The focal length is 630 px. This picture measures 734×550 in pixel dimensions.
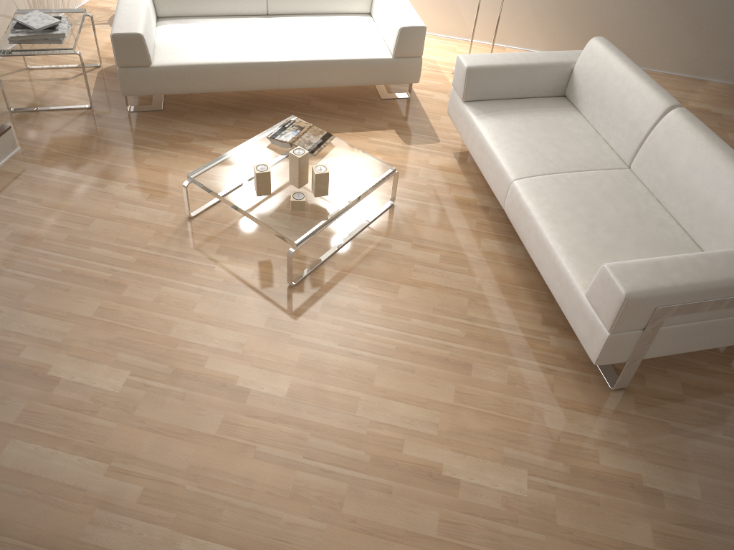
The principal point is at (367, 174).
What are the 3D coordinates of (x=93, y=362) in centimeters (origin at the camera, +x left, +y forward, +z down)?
(105, 241, 72)

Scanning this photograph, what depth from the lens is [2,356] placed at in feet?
7.87

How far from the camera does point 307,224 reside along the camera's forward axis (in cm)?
275

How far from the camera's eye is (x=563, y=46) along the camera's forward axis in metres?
4.78

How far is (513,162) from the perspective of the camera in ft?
9.81

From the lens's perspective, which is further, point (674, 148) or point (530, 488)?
point (674, 148)

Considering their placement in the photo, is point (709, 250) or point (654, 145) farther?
point (654, 145)

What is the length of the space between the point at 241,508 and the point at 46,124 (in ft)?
8.34

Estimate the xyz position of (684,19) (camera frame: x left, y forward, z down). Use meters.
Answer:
(-2.26, 4.48, -1.11)

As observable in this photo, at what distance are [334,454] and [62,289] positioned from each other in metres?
1.37

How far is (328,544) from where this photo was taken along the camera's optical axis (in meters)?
1.96

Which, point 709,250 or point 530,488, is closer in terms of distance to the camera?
point 530,488

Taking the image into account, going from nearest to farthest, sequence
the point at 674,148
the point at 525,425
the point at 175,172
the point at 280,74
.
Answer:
the point at 525,425, the point at 674,148, the point at 175,172, the point at 280,74

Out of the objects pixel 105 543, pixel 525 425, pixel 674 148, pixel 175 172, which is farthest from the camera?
pixel 175 172

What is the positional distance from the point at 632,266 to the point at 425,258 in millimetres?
1019

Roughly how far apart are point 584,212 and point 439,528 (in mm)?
1390

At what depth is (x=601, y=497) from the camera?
7.02 ft

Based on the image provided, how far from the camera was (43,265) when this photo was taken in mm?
2775

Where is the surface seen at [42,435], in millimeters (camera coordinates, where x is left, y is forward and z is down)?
(1119, 2166, 902)

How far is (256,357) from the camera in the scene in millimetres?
2479

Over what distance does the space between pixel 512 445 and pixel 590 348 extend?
458mm

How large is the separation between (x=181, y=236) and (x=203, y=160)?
611mm

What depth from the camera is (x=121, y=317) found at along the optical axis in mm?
2584
